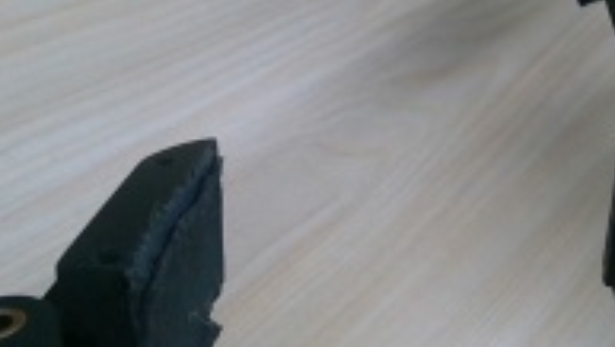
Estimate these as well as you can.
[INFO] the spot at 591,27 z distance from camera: 38.8 cm
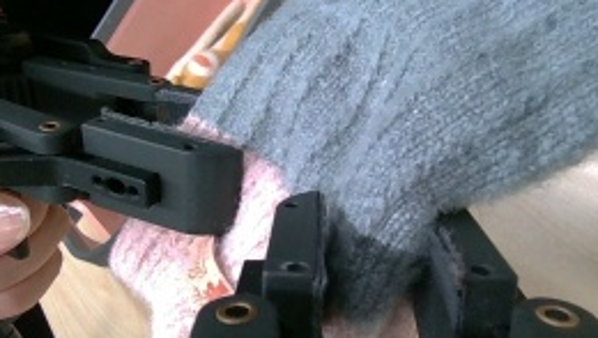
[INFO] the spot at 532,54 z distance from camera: 8.1 cm
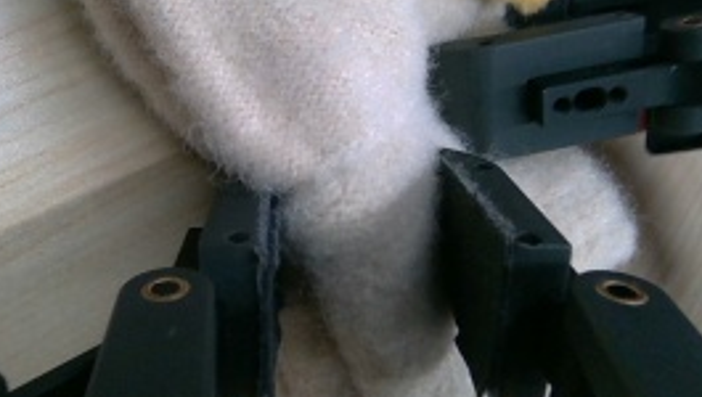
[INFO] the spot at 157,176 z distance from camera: 10.0 cm
